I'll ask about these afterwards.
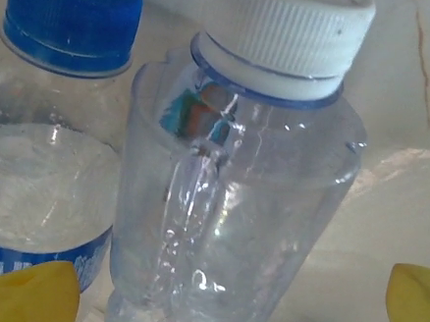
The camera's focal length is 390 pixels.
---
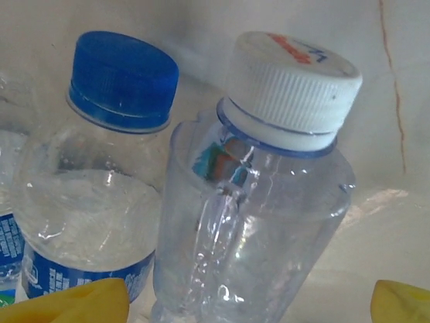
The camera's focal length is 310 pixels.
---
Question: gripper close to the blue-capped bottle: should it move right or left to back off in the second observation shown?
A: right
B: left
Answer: A: right

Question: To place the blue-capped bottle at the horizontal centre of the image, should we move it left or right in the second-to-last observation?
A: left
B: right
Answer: B: right

